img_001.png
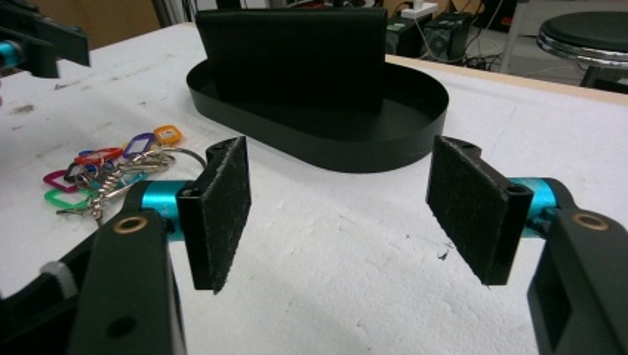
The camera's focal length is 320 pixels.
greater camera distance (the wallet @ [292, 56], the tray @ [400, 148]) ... the wallet
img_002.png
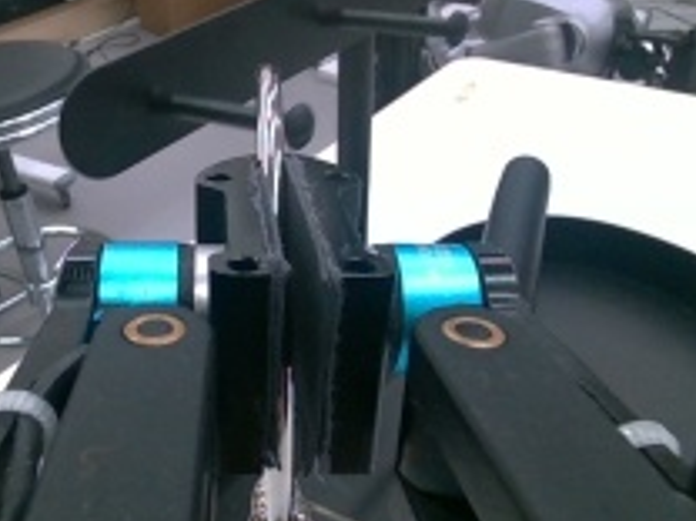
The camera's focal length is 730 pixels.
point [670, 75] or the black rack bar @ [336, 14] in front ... the black rack bar @ [336, 14]
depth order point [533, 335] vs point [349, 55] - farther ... point [349, 55]
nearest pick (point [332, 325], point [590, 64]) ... point [332, 325]
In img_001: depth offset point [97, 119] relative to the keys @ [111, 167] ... 98 millimetres
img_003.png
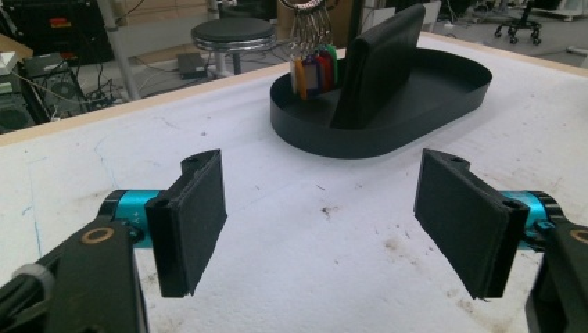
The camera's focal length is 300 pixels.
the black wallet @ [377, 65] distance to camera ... 276 millimetres
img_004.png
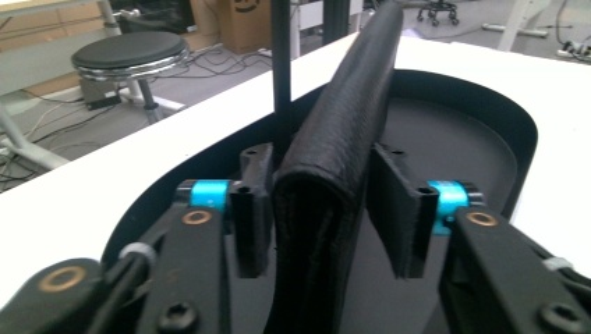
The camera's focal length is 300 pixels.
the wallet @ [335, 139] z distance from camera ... 70 millimetres
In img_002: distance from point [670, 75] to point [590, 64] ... 174 millimetres
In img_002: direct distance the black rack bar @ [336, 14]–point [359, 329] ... 138 millimetres
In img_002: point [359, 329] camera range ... 82 millimetres
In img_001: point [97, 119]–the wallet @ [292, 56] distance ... 238 millimetres
